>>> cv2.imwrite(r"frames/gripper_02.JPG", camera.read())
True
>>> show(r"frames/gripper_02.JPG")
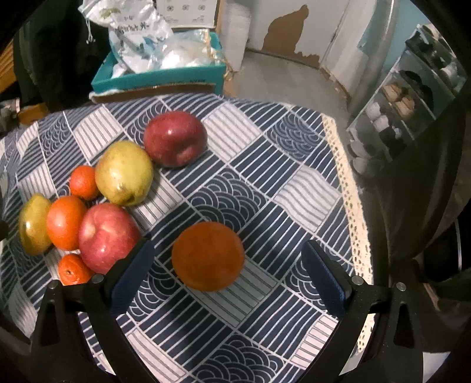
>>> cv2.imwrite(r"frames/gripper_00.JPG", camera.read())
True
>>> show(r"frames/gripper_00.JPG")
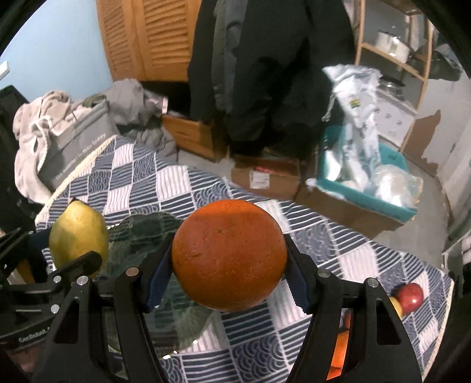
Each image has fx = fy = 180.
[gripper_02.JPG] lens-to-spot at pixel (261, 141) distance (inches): 10.1
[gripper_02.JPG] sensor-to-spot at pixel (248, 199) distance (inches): 8.7
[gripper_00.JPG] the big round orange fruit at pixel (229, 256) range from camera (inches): 3.1
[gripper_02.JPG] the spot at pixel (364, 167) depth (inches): 28.6
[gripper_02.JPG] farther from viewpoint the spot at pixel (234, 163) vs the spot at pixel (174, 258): spot at pixel (234, 163)
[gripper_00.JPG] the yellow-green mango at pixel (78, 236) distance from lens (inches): 4.3
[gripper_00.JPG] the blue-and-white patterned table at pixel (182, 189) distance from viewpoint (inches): 14.4
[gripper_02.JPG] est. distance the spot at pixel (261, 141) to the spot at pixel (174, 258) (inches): 7.7
